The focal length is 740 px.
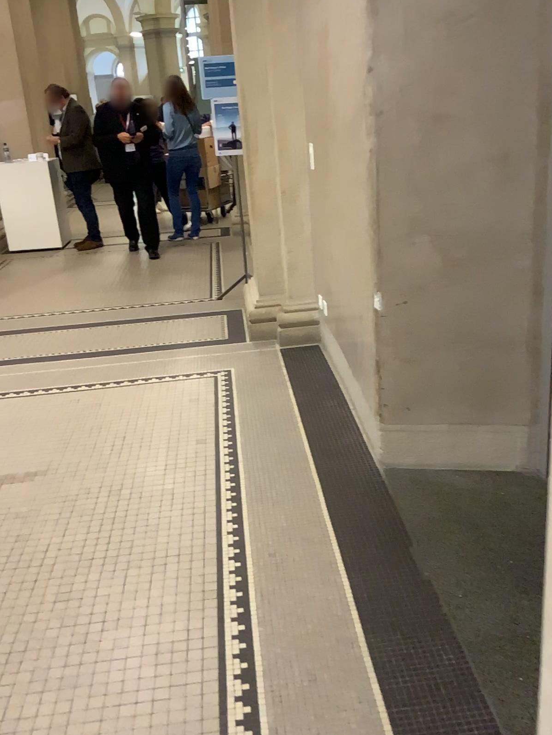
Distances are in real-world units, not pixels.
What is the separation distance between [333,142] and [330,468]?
1.55 metres

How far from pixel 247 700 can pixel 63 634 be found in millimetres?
644

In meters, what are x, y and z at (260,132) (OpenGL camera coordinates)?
(-0.09, 1.46, -4.57)

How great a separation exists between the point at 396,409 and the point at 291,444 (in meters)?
0.57

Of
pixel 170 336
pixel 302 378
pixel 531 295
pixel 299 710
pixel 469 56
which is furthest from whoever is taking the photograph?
pixel 170 336

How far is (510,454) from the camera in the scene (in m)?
2.97

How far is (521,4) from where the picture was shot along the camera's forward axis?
2386 mm

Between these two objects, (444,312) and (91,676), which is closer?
(91,676)

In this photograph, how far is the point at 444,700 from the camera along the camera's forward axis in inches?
74.2

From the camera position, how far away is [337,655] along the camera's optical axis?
2.07 m

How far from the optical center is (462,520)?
8.69 ft

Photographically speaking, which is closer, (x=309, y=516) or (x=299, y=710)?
(x=299, y=710)

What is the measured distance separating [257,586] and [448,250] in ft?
4.51

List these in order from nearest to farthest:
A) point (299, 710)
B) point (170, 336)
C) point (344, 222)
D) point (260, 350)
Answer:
1. point (299, 710)
2. point (344, 222)
3. point (260, 350)
4. point (170, 336)

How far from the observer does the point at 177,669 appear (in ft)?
6.80

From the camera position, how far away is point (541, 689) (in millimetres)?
1040

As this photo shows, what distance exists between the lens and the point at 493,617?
7.09ft

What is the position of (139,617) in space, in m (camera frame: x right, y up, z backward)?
(-0.42, -0.77, -2.29)

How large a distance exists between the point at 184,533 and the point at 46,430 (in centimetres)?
133

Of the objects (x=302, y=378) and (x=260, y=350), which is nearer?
(x=302, y=378)

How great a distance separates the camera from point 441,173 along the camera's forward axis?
2.62 m

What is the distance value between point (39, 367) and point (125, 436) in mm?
1348

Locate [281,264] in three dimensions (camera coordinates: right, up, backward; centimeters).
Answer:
(4, 66, -470)
